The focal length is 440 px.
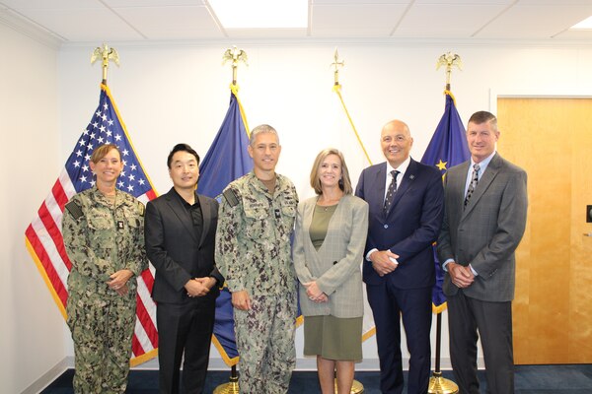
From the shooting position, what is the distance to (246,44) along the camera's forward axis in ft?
12.3

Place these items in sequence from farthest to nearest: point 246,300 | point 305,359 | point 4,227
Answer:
point 305,359 → point 4,227 → point 246,300

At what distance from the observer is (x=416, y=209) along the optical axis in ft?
8.73

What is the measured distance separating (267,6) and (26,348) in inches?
122

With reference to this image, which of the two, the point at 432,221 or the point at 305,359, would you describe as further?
the point at 305,359

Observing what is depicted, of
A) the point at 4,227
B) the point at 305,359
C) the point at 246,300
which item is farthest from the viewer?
the point at 305,359

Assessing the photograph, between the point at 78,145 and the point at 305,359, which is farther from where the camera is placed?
the point at 305,359

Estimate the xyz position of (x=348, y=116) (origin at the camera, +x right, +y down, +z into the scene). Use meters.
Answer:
(0.41, -0.63, 3.45)

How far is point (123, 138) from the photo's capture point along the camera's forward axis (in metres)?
3.25

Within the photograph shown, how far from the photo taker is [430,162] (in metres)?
3.44

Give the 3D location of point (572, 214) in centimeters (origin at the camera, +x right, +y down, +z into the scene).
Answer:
(242, 15, 388)

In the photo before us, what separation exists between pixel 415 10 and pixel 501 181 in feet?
4.40

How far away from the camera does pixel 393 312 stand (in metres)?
2.77

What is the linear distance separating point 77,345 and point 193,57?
240 cm

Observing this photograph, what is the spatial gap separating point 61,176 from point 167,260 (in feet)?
3.82

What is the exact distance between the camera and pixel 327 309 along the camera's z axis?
8.34ft

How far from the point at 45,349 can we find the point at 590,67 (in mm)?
5056

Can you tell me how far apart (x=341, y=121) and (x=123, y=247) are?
6.58ft

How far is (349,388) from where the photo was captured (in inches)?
103

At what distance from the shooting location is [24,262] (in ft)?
10.8

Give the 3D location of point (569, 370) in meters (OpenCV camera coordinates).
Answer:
(2.33, 1.48, 3.78)

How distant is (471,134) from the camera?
8.85 ft
